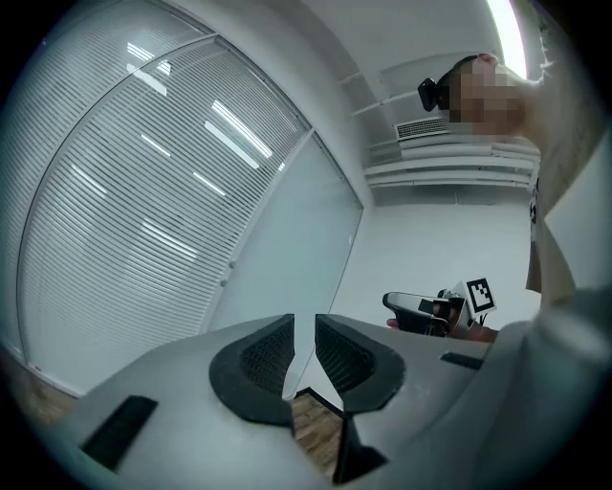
For this image, determine the depth of pixel [295, 311]. Measure in metres. Reply in plain English.
=> Pixel [295, 311] lies at roughly 1.06 m from the camera.
Checking: how far is pixel [431, 323] from my camera right now (metres)? Reply in plain English.
=> The photo places pixel [431, 323] at a depth of 0.18 m.
How much distance separates the camera from pixel [426, 236] (metres)? Reply in plain English.
=> From the lens, pixel [426, 236] is about 1.43 m away.
